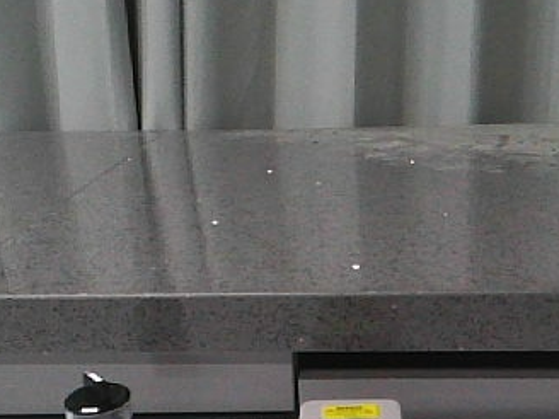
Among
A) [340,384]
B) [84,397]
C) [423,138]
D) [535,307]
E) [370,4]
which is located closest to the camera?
[84,397]

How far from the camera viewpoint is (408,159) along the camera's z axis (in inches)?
35.57

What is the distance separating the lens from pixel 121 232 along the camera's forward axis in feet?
2.170

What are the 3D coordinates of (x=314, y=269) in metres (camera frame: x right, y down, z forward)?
(0.023, 0.040, 0.555)

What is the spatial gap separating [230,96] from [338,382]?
2.246 ft

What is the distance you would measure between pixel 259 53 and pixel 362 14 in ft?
0.497

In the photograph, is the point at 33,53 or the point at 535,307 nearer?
the point at 535,307

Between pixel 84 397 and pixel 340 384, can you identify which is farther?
pixel 340 384

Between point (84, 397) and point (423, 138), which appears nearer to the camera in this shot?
point (84, 397)

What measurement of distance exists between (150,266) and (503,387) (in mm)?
248

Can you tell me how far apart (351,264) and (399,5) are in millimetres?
653

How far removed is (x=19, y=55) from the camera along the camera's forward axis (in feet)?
3.790

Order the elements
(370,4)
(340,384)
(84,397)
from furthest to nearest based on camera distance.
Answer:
1. (370,4)
2. (340,384)
3. (84,397)

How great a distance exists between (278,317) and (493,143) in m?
0.543

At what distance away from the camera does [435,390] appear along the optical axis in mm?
529

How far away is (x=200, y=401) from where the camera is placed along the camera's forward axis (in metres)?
0.546

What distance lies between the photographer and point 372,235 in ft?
2.067

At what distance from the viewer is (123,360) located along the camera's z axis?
53.7 cm

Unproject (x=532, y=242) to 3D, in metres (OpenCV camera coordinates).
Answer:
(0.181, 0.024, 0.592)

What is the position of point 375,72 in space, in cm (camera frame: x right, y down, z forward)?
(13.0, -18.4, 113.5)

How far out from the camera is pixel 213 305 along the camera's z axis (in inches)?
20.30

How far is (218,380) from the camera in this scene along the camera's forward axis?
1.770 ft

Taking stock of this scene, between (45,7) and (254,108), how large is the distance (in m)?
0.295
